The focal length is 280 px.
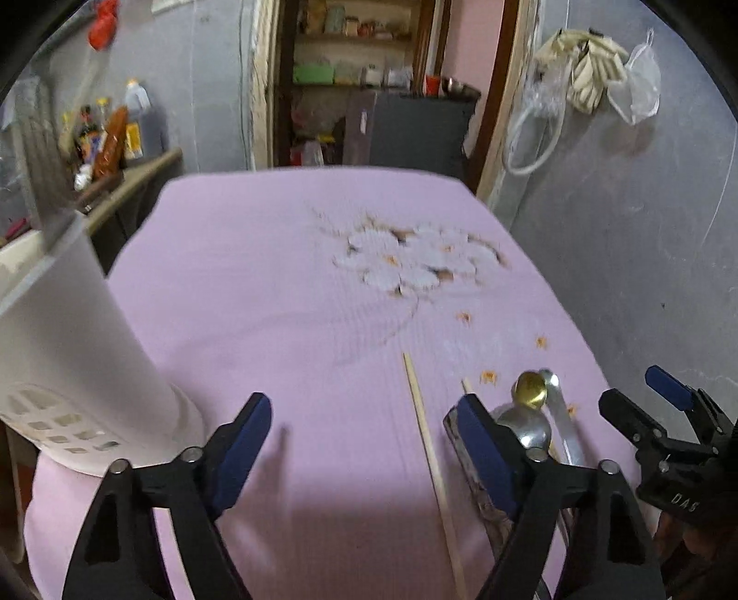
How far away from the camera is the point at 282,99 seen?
3.535 feet

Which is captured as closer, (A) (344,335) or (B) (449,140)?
(A) (344,335)

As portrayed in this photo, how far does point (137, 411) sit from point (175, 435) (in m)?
0.033

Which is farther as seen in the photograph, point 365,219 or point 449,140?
point 449,140

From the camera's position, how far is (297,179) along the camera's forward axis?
354 millimetres

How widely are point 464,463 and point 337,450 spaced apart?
69 mm

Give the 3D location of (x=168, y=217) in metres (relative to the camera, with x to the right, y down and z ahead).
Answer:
(-0.242, -0.129, 0.273)

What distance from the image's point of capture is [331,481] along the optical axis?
12.6cm

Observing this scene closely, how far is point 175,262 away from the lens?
8.78 inches

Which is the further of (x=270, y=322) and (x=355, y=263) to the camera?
(x=355, y=263)

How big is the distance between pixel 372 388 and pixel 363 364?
18 mm

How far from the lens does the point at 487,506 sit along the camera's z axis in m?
0.114

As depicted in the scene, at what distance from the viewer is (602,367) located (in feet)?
1.731

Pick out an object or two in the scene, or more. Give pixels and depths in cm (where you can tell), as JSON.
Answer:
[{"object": "gold spoon", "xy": [530, 390], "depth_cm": 16.0}, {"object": "pink tablecloth", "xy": [277, 300], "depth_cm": 20.7}, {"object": "white perforated utensil holder", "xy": [77, 369]}, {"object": "flat silver utensil", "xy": [564, 428], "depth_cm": 15.0}, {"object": "silver spoon", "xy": [526, 424], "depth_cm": 14.4}]

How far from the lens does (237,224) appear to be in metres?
0.273

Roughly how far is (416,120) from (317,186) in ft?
2.819

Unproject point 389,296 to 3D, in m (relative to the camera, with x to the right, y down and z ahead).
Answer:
(0.019, -0.019, 0.223)

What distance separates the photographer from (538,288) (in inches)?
10.14
